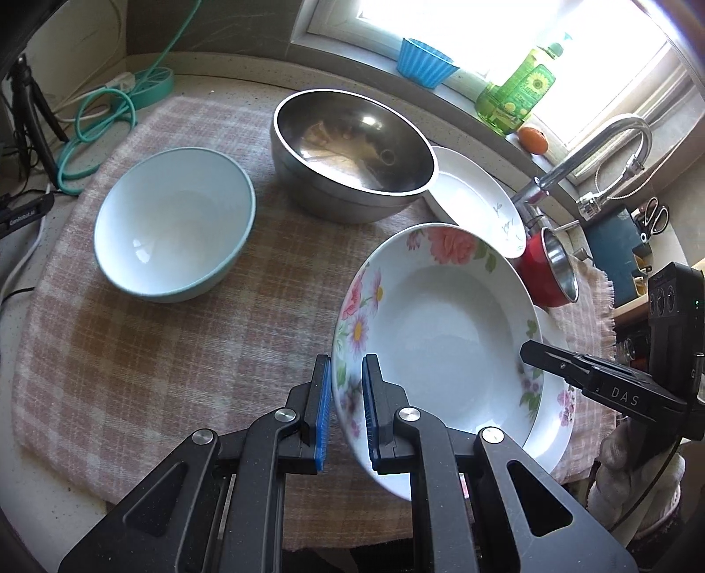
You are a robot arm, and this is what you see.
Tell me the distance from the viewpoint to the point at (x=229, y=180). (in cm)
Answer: Approx. 15.7 centimeters.
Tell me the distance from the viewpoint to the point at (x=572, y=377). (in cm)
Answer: Approx. 13.3 centimeters.
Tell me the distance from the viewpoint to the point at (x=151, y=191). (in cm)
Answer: Approx. 14.4 centimeters.
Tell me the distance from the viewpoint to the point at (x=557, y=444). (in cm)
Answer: Approx. 21.2 centimeters.
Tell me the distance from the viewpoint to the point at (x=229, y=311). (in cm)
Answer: Approx. 18.1 centimeters.
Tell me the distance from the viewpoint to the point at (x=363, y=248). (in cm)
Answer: Approx. 23.8 centimeters.
